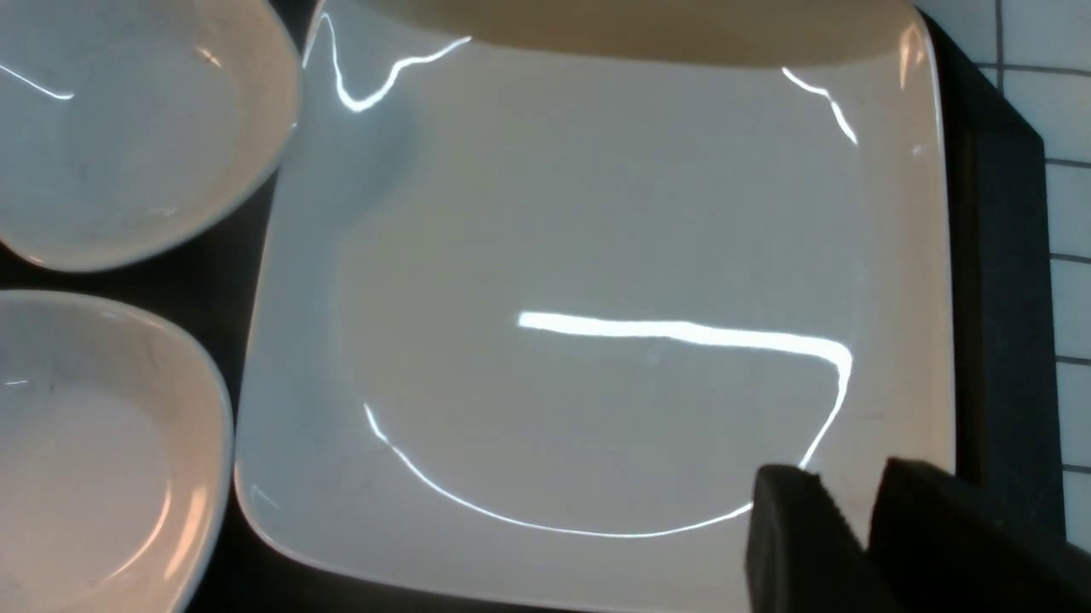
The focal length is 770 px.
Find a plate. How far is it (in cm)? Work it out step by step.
Position in the image: (597, 254)
Edge pixels: (255, 306), (951, 306)
Apparent size = 951 - 255 = 696 px
True size: about 24.8 cm
Distance from the camera = focal length * true size / apparent size = 770 * 24.8 / 696 = 27.4 cm
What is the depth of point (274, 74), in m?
0.286
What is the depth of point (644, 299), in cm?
28.7
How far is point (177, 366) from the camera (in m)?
0.271
